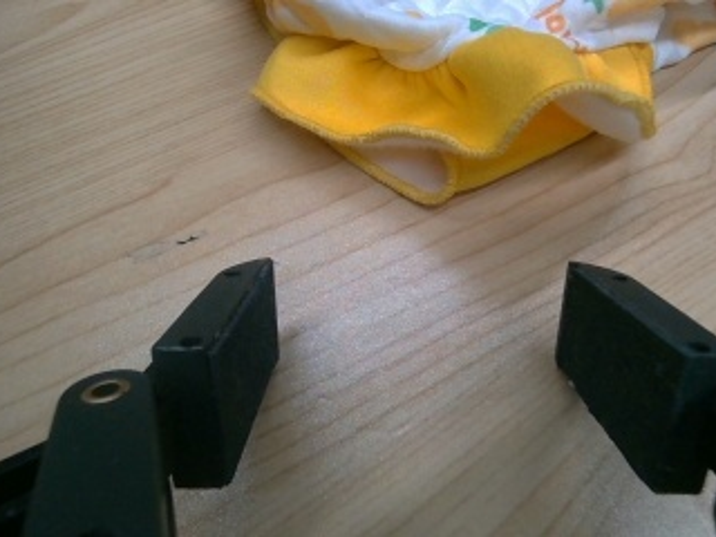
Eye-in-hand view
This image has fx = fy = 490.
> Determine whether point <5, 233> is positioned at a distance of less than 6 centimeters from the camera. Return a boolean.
False
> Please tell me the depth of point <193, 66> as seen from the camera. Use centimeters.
Around 15.5 centimeters.
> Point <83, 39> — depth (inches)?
Around 6.4 inches.
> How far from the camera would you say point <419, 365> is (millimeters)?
Around 105 millimeters.
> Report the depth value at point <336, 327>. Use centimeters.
Around 10.9 centimeters.
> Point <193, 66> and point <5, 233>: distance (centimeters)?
Around 7.3 centimeters.
